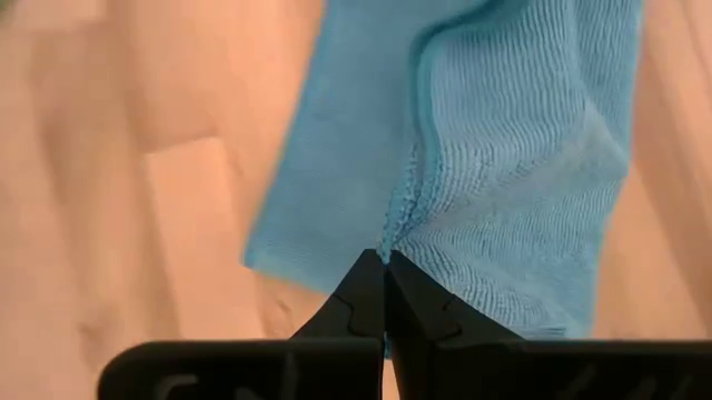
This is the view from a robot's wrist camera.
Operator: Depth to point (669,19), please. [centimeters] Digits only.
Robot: 18.9
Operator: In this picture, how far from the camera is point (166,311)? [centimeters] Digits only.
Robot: 18.1
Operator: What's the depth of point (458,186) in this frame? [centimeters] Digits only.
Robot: 14.1
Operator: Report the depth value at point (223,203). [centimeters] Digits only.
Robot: 18.4
